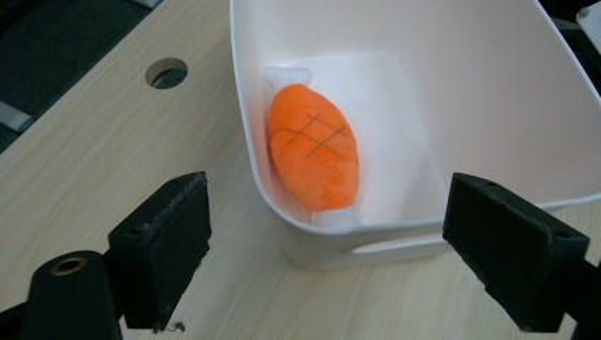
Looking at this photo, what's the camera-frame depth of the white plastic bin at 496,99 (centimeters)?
Roughly 23.8 cm.
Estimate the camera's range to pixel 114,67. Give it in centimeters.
Roughly 35.8 cm.
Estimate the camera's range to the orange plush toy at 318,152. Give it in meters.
Roughly 0.244 m.
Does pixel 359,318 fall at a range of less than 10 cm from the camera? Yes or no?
No.
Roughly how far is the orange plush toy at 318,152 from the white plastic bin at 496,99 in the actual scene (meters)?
Roughly 0.145 m.
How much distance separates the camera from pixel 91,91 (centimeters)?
Roughly 34.3 cm.
